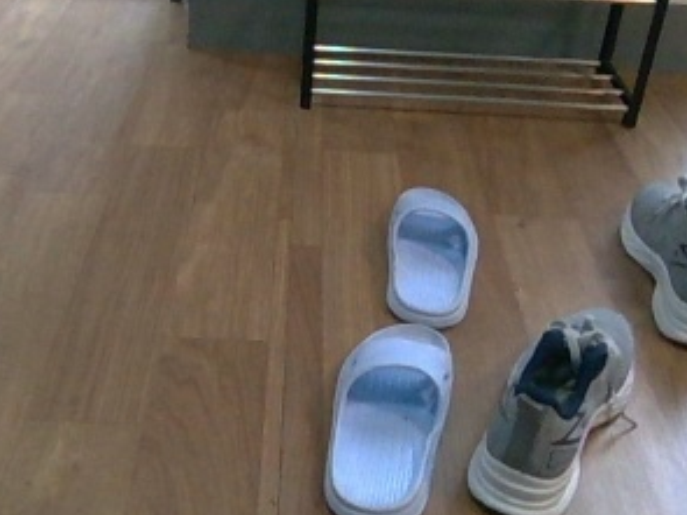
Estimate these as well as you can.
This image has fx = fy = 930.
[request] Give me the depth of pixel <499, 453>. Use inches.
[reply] Depth: 30.8 in.
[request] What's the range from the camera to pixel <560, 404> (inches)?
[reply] I'd estimate 30.2 in.
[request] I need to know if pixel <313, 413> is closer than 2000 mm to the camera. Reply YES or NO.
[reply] YES.
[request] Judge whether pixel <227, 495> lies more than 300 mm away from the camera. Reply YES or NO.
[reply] YES.
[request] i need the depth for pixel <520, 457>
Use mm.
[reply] 772 mm from the camera.
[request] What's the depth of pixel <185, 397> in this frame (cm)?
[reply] The depth is 85.0 cm.
